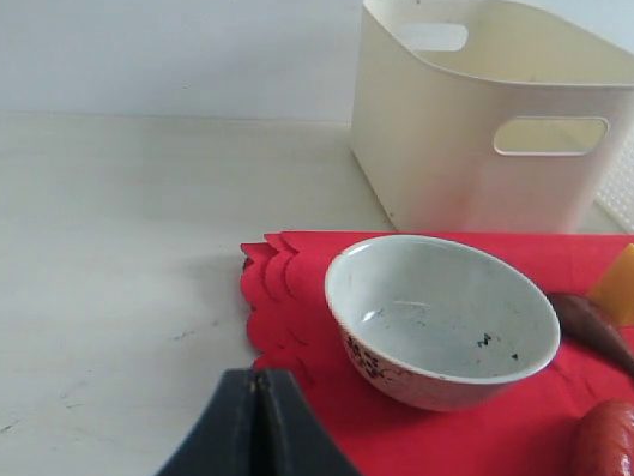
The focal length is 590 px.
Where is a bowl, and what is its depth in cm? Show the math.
Pixel: (442, 323)
Opposite edges: (346, 352), (529, 279)
Size in pixels = √((529 − 346)² + (352 − 279)²) = 197 px
Real size ≈ 11.2 cm
Distance = focal length × real size ÷ size in pixels = 590 × 11.2 ÷ 197 = 33.5 cm
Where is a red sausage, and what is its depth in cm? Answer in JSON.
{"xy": [605, 455], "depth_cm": 27.8}
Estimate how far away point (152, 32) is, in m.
0.617
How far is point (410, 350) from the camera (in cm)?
35.8
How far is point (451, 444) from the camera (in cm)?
31.0
